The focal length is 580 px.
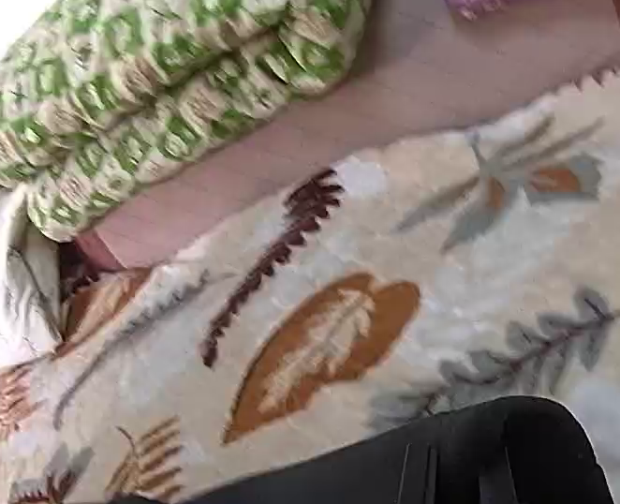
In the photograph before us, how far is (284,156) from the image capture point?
58.4 cm

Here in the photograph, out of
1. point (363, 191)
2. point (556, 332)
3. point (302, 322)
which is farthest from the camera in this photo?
point (363, 191)

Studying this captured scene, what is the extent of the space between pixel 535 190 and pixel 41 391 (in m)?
0.59

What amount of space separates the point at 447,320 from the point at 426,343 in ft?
0.06

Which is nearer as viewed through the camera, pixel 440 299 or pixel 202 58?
pixel 440 299

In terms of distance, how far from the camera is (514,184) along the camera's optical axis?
16.27 inches

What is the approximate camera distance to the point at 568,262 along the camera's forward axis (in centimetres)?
32.2

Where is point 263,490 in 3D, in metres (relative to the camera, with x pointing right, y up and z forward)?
(-0.021, -0.091, 0.213)

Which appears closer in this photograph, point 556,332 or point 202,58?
point 556,332

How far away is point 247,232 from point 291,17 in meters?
0.25

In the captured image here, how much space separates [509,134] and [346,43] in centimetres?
15.9

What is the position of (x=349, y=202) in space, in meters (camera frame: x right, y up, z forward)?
(0.036, 0.045, 0.534)

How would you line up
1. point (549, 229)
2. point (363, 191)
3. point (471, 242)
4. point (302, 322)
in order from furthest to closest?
point (363, 191)
point (302, 322)
point (471, 242)
point (549, 229)

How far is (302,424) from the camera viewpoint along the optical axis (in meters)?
0.36

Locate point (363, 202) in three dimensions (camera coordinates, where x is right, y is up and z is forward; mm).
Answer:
(48, 44, 517)

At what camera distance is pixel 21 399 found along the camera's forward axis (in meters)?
0.66

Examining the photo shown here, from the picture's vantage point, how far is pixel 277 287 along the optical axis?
49.0cm

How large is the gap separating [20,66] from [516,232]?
0.48 metres

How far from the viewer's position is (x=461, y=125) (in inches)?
20.39

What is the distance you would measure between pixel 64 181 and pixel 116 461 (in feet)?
1.01

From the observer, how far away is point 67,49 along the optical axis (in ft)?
1.51

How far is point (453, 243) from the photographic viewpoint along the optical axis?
1.317 feet
